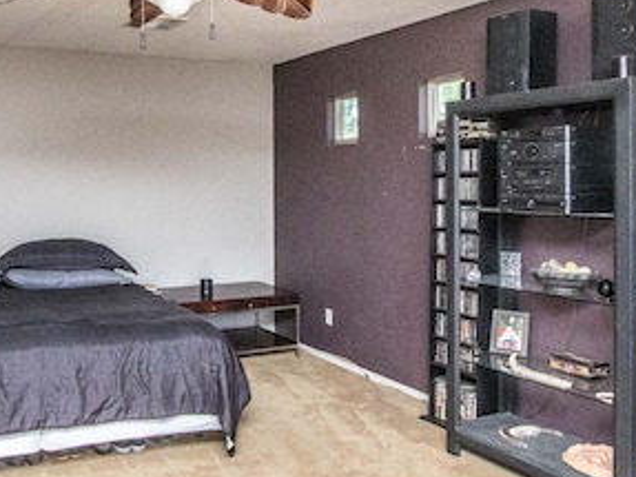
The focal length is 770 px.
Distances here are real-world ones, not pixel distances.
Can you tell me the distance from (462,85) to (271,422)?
2116mm

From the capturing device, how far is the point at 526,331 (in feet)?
13.4

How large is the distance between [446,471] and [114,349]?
63.4 inches

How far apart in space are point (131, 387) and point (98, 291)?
4.20ft

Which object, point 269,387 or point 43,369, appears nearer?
point 43,369

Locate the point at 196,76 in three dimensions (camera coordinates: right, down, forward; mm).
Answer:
(-970, -1285, 5966)

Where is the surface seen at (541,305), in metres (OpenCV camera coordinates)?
(1.09, 0.31, 4.11)

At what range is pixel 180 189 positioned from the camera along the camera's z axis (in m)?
5.99

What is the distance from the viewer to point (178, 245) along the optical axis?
6026 millimetres

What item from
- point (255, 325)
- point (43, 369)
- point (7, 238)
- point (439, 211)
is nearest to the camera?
point (43, 369)

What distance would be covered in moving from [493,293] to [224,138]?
281cm

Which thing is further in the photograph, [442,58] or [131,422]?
[442,58]

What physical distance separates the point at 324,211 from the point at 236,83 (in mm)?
1329

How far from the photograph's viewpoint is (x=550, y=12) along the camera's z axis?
12.6ft

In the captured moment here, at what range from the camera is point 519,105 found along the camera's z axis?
3603mm

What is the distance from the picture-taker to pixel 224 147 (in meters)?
6.15

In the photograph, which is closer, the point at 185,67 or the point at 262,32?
the point at 262,32

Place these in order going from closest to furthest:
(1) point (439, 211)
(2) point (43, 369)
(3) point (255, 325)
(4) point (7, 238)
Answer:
(2) point (43, 369), (1) point (439, 211), (4) point (7, 238), (3) point (255, 325)

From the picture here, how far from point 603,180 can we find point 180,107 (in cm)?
338

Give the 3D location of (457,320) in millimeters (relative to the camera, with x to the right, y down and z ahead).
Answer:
(658, 385, 3979)

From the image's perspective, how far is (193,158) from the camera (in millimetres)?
6016

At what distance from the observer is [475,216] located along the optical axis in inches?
165

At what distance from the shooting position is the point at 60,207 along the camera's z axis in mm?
5478
